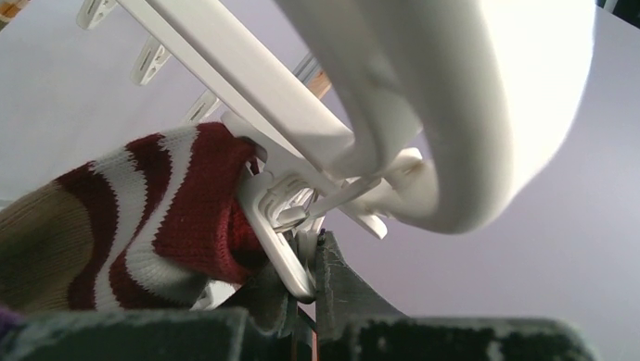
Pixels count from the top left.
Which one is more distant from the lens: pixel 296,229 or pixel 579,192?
Pixel 579,192.
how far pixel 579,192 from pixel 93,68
About 0.845 m.
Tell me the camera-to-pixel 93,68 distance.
About 0.620 m.
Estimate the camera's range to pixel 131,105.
About 0.708 m.
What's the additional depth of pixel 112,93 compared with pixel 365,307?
About 0.592 m.
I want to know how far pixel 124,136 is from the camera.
About 0.746 m.
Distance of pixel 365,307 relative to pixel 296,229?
About 0.056 m.
